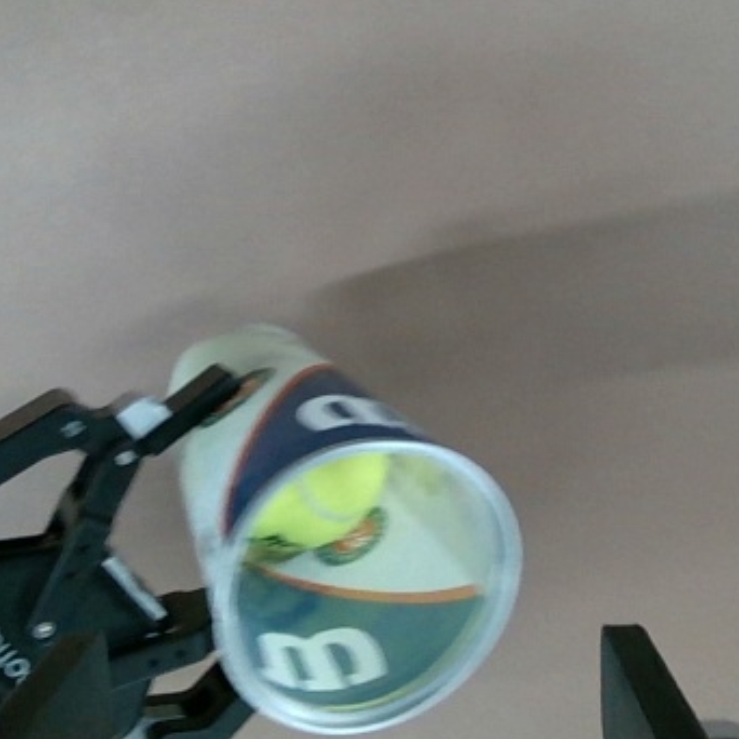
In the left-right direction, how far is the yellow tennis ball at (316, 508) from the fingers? 0.7 inches to the left
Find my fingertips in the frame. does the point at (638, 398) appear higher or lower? Higher
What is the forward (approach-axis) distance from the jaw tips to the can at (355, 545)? About 3.8 inches
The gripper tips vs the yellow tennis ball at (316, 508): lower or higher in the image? Lower
